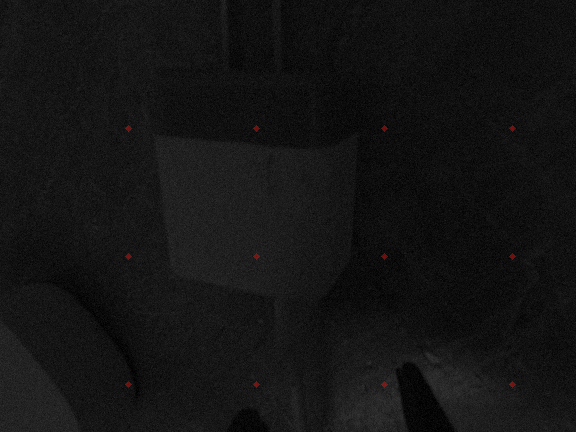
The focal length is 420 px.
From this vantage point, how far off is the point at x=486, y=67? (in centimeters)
9.4 cm.
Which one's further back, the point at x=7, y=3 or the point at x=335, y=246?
The point at x=7, y=3.
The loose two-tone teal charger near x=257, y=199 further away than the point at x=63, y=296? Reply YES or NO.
NO.
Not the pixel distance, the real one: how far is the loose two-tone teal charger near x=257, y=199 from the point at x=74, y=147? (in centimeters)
10.1 cm.
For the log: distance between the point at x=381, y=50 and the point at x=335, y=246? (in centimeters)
5.0 cm.
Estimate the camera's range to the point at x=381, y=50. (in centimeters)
10.5 cm.
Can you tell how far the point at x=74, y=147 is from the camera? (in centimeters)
16.5 cm.
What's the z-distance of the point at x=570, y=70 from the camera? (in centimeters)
8.5 cm.
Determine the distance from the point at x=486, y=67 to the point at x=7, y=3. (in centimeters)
17.7 cm.
